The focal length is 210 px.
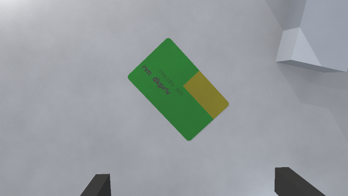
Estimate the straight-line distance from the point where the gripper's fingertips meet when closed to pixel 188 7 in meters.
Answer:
0.15

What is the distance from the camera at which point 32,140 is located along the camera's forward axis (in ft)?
0.66

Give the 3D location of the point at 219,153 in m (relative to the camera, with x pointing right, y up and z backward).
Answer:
(0.045, -0.054, -0.207)

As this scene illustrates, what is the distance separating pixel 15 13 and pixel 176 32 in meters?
0.15

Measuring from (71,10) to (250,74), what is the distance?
17.4 centimetres

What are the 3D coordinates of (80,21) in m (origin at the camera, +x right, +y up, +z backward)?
(-0.085, 0.069, -0.191)

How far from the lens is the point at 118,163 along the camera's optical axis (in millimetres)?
206

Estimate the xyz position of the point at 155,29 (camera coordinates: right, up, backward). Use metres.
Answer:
(-0.017, 0.063, -0.194)

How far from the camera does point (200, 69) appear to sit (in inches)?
7.80

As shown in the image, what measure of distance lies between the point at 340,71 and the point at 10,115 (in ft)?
0.98

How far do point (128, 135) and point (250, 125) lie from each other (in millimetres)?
118

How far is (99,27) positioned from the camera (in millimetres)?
192

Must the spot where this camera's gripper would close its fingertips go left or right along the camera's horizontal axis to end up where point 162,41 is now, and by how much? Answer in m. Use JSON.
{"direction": "left", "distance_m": 0.020}

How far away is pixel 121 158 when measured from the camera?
0.20 m

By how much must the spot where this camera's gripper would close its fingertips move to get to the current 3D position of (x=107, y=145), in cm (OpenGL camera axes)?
(-7.4, -0.5, -10.3)

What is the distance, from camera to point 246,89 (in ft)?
0.66

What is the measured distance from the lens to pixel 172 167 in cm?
20.7

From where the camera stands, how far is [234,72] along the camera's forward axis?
0.20m

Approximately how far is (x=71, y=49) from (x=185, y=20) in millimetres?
108

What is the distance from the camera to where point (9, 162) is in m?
0.20

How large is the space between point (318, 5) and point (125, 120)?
0.625 feet
